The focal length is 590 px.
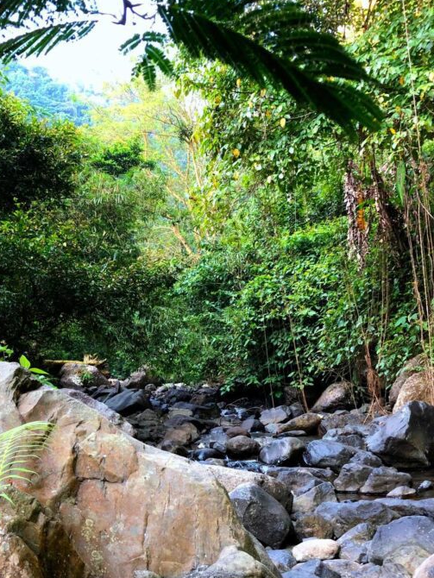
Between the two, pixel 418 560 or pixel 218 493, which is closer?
pixel 218 493

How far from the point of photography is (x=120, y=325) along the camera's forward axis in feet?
33.0

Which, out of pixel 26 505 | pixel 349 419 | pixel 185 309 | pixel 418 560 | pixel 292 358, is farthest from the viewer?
pixel 185 309

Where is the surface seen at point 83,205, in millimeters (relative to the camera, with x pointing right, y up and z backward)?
(-3764, 2331, -16315)

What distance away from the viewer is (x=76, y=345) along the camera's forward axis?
11.5 metres

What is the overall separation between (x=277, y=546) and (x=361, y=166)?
20.0ft

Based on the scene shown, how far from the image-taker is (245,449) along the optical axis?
29.7 ft

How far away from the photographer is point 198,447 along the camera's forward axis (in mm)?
9677

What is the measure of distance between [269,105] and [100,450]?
20.0 ft

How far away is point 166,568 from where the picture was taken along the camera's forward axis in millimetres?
2681

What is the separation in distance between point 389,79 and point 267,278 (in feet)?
20.1

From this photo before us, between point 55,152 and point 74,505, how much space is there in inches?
308

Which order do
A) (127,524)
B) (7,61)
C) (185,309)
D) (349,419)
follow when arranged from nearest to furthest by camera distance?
(7,61) → (127,524) → (349,419) → (185,309)

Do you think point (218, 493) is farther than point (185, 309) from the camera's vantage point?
No

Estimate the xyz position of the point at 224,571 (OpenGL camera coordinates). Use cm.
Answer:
(3, -120, -245)

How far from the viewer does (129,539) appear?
2.71 meters

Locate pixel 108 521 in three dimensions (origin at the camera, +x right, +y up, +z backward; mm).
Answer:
(-518, -1109, -2728)

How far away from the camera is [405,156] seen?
846cm

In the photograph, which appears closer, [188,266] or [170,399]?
[170,399]

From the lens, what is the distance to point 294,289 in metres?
12.4

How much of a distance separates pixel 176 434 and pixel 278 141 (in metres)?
5.07

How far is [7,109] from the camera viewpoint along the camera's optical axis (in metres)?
8.98

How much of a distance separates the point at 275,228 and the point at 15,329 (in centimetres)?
663
